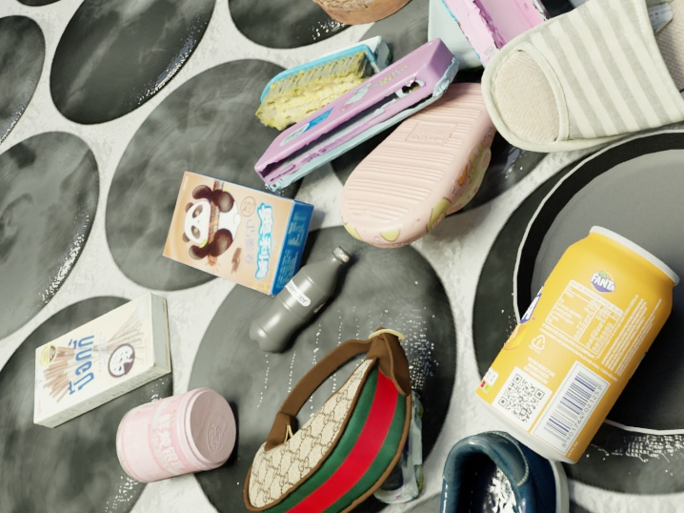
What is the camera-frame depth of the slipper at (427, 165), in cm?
73.8
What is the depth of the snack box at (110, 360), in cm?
85.2
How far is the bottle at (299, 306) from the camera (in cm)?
76.6
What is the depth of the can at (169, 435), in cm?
74.3
